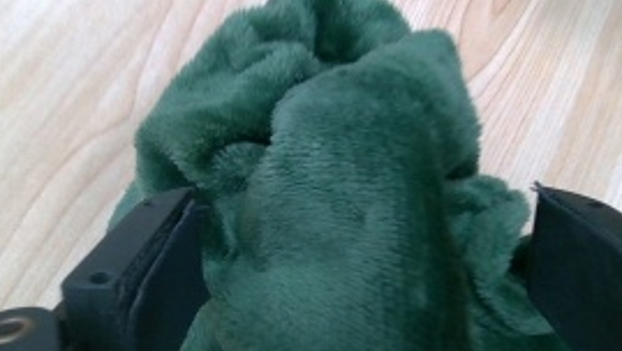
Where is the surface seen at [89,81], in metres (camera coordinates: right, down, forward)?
(-0.093, -0.039, 0.212)

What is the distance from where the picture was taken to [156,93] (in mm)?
211

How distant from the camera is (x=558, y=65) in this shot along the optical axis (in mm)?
219

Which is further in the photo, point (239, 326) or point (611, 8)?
point (611, 8)

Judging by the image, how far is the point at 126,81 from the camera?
0.21 m

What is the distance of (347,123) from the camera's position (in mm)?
91

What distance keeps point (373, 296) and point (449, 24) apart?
175mm

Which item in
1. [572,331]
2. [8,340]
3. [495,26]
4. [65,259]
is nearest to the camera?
[8,340]

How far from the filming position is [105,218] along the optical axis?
0.19 m

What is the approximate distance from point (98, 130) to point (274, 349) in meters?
0.14

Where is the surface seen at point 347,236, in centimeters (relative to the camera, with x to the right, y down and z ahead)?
(0.7, 1.2, 10.0)

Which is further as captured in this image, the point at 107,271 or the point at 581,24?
the point at 581,24

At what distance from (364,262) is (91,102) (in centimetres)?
15.9

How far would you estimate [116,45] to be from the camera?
0.716 ft

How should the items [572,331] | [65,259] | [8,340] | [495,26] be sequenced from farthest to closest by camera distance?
[495,26]
[65,259]
[572,331]
[8,340]

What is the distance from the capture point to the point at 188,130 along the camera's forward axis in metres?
0.10

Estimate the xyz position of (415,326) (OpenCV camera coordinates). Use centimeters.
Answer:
(1.6, 2.4, 7.8)

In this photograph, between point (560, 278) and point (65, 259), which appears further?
point (65, 259)

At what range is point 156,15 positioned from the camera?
0.22m

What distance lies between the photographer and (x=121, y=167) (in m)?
0.20

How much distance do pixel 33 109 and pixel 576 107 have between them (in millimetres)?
228
